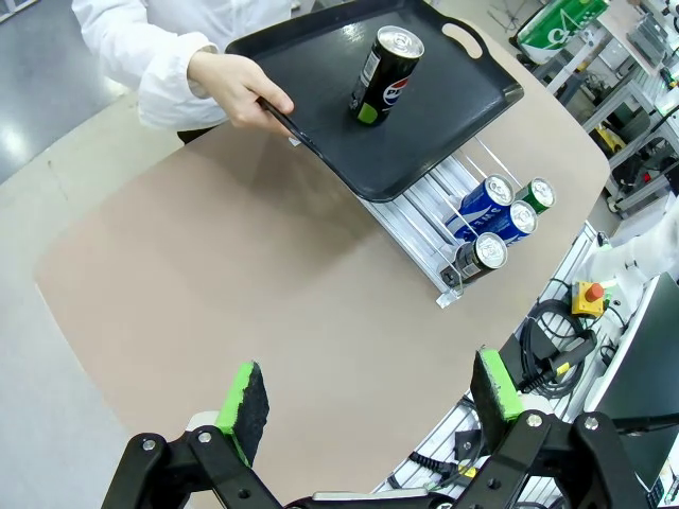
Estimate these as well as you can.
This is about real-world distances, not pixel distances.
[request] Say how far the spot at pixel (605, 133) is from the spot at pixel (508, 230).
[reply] They're about 230.6 centimetres apart.
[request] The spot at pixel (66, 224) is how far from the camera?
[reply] The spot at pixel (66, 224) sits about 131.6 centimetres away.
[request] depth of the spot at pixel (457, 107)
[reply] I'd estimate 53.3 centimetres.
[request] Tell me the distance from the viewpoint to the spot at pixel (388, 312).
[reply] 57.3 centimetres or so.
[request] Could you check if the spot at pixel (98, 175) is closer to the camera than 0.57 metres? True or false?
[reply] False
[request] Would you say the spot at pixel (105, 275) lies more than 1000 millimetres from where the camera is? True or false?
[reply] False
